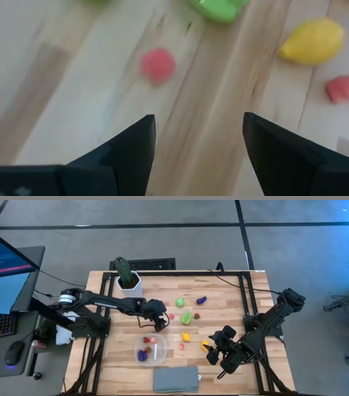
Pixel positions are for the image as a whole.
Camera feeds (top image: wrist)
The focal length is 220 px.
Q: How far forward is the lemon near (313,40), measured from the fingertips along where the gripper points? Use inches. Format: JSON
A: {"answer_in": 3.8}
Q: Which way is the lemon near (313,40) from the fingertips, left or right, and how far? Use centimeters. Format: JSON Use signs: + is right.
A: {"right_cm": 10.9}
